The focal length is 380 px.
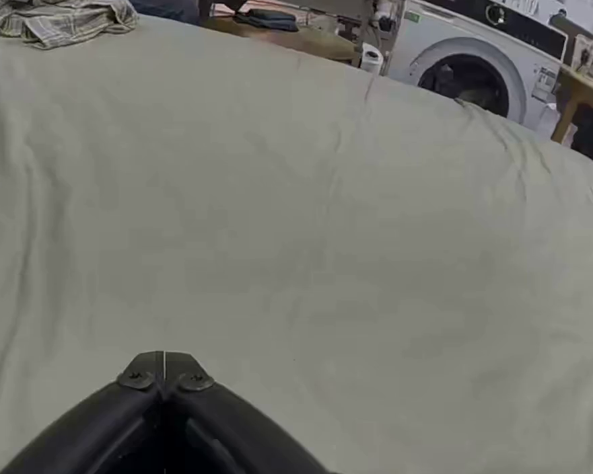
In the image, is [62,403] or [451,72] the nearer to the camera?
[62,403]

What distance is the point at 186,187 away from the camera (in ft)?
1.103

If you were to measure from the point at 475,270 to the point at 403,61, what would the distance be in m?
1.047

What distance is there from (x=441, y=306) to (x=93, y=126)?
0.398 metres

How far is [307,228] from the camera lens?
0.341m

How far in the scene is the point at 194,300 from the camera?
251mm

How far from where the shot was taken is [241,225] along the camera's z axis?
1.052 ft

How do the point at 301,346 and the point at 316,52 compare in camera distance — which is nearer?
the point at 301,346

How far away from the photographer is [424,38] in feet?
3.707

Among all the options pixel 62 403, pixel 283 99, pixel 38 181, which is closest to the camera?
pixel 62 403

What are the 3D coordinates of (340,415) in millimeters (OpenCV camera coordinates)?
(32, 107, 222)

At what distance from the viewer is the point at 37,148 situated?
1.028 ft

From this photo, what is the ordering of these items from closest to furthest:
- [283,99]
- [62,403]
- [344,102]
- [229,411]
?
[229,411], [62,403], [283,99], [344,102]

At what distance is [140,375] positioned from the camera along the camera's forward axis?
0.279 ft

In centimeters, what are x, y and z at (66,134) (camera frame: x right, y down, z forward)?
(-24.2, -11.0, 34.6)

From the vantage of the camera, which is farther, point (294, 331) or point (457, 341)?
point (457, 341)

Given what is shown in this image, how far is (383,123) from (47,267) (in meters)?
0.519

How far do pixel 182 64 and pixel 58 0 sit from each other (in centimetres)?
39.5

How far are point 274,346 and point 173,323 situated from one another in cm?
6.6

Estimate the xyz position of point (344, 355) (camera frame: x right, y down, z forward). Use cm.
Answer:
(3.6, 7.9, 25.6)

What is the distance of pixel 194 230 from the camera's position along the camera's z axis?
0.300m

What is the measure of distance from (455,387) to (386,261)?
0.405 feet

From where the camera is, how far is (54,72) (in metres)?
0.460
